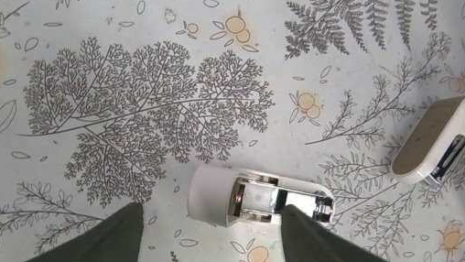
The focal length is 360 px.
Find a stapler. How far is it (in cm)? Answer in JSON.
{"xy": [459, 120], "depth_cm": 19.9}
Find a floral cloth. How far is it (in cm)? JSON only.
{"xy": [95, 70], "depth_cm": 18.7}
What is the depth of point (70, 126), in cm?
18.5
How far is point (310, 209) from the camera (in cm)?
19.4
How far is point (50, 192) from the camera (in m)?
0.184
